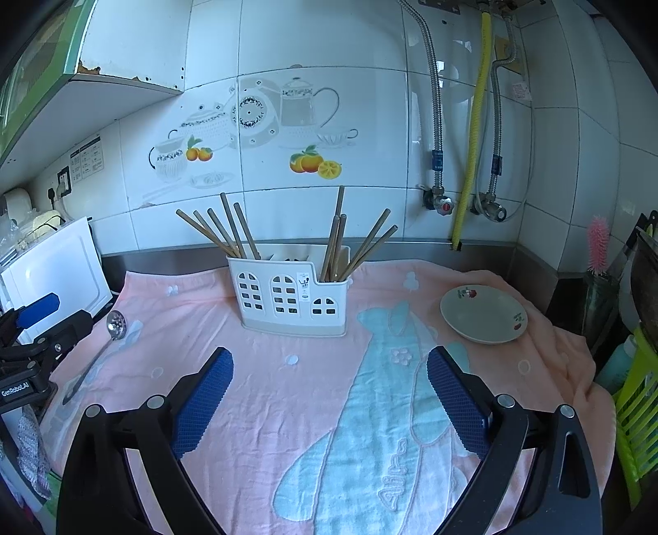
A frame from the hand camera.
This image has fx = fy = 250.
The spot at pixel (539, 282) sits 41.7 centimetres from the camera.
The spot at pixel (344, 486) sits 20.7 centimetres from the camera.
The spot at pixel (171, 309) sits 48.3 centimetres from the camera.
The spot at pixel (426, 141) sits 42.2 centimetres from the camera.
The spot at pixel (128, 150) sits 40.0 centimetres from the camera.
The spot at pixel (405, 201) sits 48.7 centimetres from the camera.
